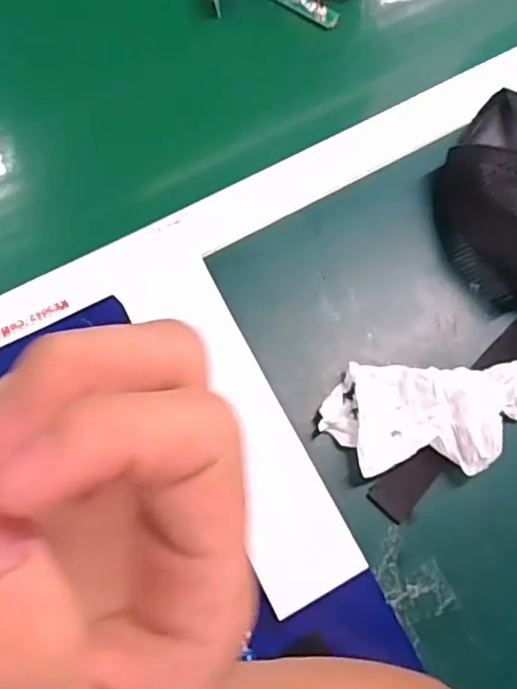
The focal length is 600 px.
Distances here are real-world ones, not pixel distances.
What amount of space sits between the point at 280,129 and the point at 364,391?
2.692 feet

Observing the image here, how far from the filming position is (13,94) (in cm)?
99.6

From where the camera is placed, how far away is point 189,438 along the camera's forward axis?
0.105m

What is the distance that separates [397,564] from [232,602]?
0.279 m

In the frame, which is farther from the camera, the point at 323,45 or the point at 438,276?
the point at 323,45

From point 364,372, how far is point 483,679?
0.599 ft

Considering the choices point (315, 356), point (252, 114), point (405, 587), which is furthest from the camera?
point (252, 114)

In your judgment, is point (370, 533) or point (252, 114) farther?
point (252, 114)

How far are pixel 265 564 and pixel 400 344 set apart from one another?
170 mm

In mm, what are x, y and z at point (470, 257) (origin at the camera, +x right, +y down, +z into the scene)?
(151, -63, 433)

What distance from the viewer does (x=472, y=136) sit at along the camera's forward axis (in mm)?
435

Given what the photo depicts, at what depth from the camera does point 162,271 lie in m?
0.399

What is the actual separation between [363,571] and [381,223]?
0.237 metres

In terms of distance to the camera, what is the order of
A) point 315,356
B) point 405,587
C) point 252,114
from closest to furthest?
1. point 405,587
2. point 315,356
3. point 252,114

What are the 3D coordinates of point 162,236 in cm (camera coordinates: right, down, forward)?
(-6.5, -7.3, 40.0)

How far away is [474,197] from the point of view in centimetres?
41.7

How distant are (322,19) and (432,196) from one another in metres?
0.181

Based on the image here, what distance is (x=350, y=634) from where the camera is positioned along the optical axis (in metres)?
0.356

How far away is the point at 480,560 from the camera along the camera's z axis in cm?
37.8

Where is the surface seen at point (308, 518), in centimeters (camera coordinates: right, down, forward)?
(3.0, 10.6, 37.3)

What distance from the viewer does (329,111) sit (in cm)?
115.2

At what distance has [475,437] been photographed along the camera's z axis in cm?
37.5
